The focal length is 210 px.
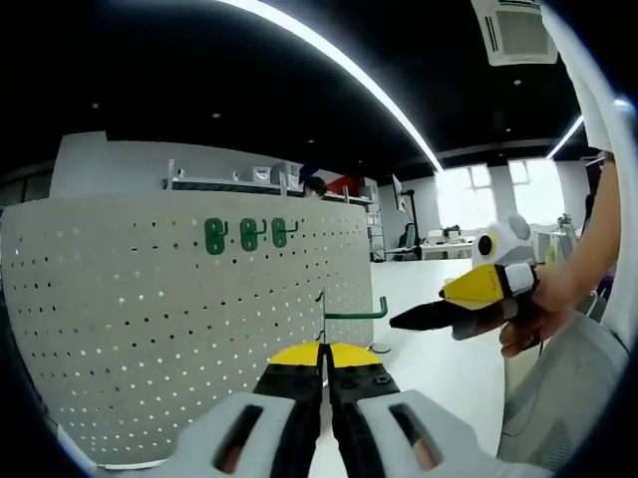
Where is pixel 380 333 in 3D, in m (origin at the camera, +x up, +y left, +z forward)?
(-0.270, -0.175, 0.582)

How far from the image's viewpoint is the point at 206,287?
8.77 inches

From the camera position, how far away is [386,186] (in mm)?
5355

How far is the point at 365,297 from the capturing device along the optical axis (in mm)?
494

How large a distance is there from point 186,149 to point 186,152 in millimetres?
50

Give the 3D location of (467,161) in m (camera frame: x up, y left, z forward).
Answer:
(2.165, -3.813, 4.289)

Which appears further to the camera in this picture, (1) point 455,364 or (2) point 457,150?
(2) point 457,150

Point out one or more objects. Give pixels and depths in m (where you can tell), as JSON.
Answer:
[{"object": "pegboard", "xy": [150, 319], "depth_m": 0.163}, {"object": "hook", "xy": [353, 316]}]

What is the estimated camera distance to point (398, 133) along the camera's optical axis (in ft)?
11.009

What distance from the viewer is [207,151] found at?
250.0 centimetres

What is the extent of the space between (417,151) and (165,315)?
16.478 feet

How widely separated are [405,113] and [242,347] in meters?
3.114

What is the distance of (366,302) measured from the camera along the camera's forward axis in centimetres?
49.9

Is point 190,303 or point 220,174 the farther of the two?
point 220,174

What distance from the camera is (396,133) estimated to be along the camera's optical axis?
11.042ft

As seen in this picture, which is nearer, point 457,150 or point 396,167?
point 457,150

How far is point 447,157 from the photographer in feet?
13.908

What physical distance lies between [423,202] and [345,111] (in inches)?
139.05
